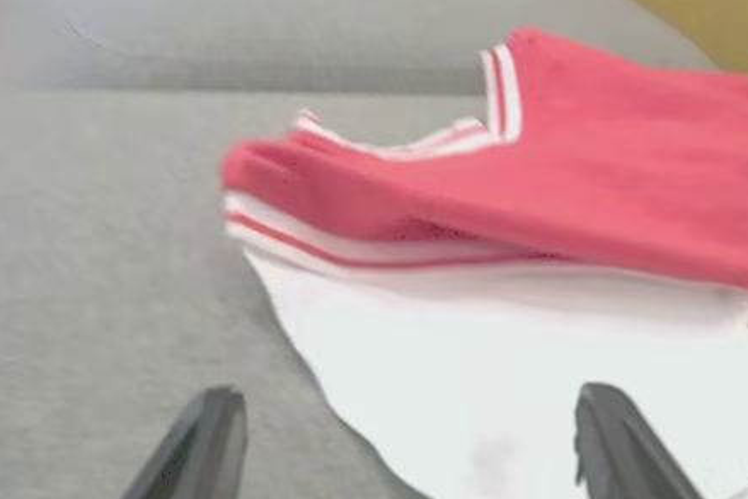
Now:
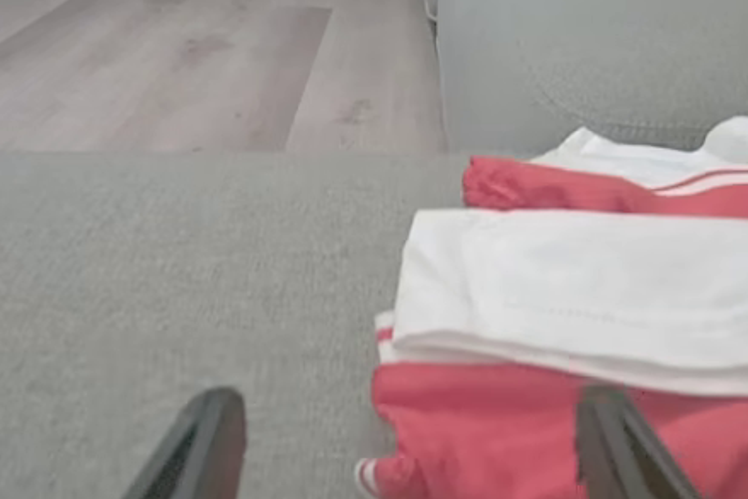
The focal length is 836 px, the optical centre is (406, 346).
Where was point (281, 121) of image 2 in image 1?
out of view
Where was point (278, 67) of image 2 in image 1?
out of view
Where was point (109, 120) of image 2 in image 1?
out of view
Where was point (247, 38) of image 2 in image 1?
out of view
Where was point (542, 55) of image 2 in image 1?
out of view
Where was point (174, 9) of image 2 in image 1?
out of view
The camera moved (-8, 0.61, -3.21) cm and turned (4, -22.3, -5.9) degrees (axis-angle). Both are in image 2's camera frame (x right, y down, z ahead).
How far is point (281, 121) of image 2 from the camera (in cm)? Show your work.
Same point in image 1: out of view, so can't triangulate
Depth: about 148.4 cm
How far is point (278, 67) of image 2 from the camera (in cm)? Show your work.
Same point in image 1: out of view, so can't triangulate
Depth: about 174.6 cm
